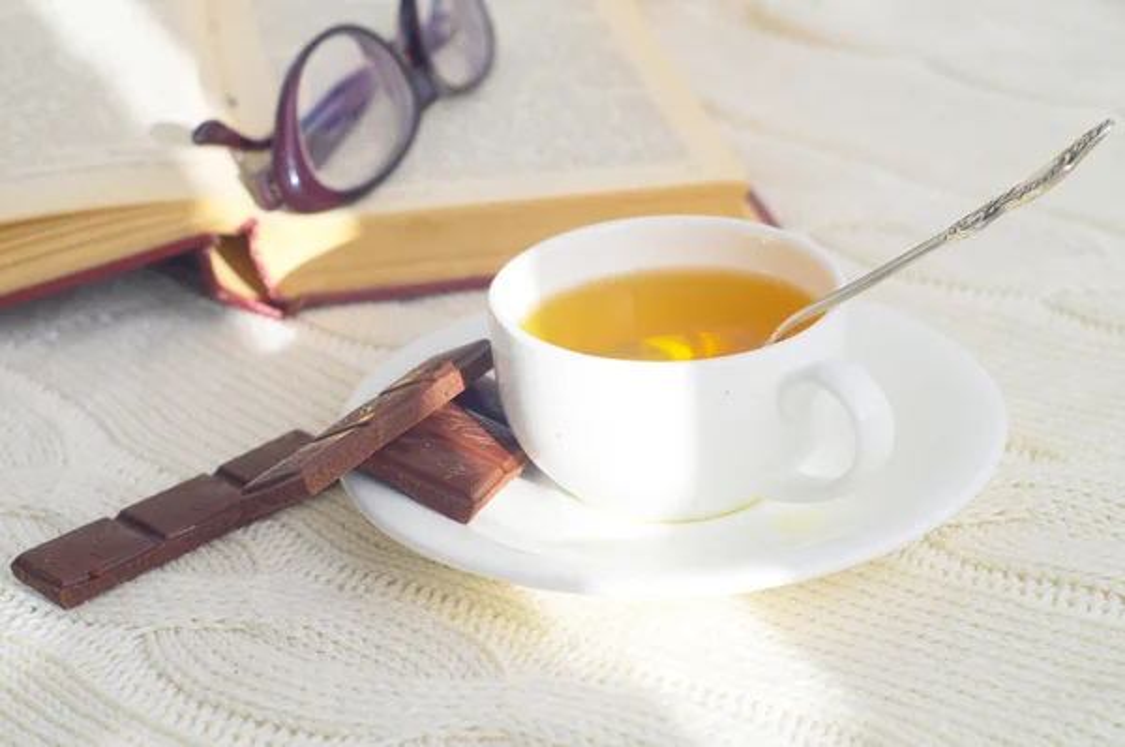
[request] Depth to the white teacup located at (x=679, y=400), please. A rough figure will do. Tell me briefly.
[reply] Looks like 0.45 meters.
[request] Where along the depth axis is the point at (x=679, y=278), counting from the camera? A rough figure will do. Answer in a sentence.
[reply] It's about 0.51 meters away.
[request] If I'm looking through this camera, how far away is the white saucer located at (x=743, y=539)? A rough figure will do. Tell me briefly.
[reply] Somewhere near 0.46 meters.
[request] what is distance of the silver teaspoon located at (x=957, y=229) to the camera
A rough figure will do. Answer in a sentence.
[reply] The depth is 0.44 meters.
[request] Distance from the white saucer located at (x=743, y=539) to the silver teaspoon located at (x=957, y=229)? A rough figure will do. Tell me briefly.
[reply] 0.09 meters or so.
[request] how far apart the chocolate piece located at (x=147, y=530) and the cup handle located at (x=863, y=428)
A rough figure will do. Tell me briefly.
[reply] Roughly 0.18 meters in a straight line.
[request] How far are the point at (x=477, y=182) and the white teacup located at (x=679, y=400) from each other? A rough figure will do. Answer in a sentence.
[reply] I get 0.21 meters.
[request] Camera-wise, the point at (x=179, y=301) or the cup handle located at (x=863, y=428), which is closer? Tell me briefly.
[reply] Should be the cup handle located at (x=863, y=428).
